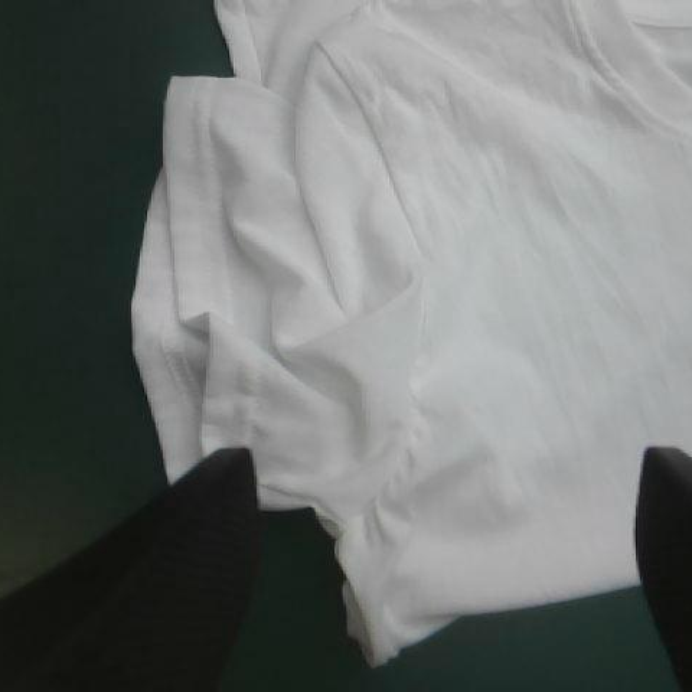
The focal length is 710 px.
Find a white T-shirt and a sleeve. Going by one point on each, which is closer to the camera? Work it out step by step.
White T-shirt: pixel (534, 241), depth ≈ 29.7 cm
Sleeve: pixel (284, 335), depth ≈ 26.7 cm
Compare the depths: 26.7 < 29.7
Answer: sleeve
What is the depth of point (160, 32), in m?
0.29
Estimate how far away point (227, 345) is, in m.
0.26
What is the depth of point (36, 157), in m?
0.28
